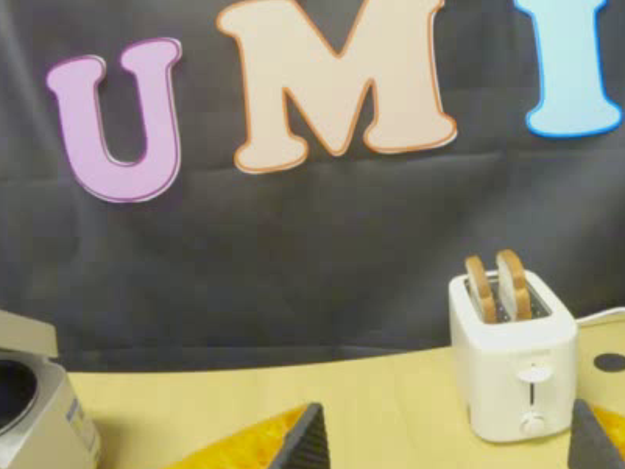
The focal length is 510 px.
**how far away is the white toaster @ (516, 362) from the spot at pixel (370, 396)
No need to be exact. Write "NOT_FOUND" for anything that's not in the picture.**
~26 centimetres.

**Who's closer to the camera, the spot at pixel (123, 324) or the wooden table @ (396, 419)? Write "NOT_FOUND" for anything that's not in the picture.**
The wooden table @ (396, 419).

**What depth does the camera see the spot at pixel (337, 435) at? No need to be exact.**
~59 centimetres.

